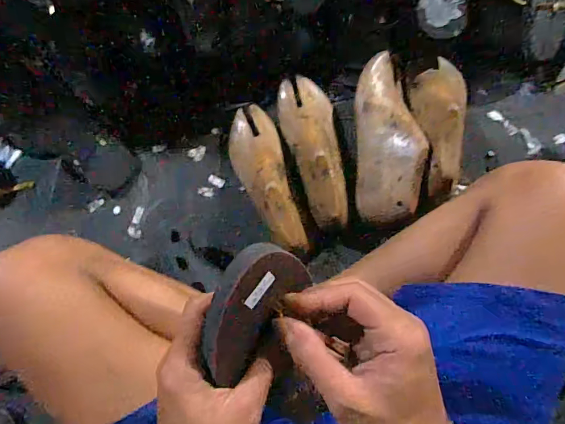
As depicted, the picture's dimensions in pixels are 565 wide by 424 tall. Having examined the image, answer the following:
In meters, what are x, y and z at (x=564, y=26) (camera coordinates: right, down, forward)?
(0.383, -0.252, 0.582)

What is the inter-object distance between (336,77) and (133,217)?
362 mm

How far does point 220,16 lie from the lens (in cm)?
57.6

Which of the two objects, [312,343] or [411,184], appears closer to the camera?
[312,343]

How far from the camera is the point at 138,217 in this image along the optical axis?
2.084 feet

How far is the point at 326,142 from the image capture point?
0.57 meters

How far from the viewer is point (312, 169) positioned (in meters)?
0.55

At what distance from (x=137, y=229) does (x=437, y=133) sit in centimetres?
43.7

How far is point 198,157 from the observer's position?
0.64 m

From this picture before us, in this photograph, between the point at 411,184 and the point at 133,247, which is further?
the point at 133,247

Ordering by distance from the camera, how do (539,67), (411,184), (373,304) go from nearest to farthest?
(373,304)
(411,184)
(539,67)

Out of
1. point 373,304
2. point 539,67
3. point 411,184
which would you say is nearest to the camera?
point 373,304

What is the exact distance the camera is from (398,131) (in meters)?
0.56

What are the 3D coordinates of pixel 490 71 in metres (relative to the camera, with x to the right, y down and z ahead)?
(0.293, -0.198, 0.604)

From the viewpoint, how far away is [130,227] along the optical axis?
0.63 meters

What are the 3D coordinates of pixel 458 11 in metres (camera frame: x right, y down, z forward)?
(0.236, -0.269, 0.576)

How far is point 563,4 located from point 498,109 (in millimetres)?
151

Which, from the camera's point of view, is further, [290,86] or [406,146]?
[290,86]

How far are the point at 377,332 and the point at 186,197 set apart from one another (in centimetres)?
43.6

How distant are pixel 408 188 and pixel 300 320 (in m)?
0.33

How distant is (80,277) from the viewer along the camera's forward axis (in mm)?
432

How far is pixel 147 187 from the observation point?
2.095 ft

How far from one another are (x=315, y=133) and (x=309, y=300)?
336mm
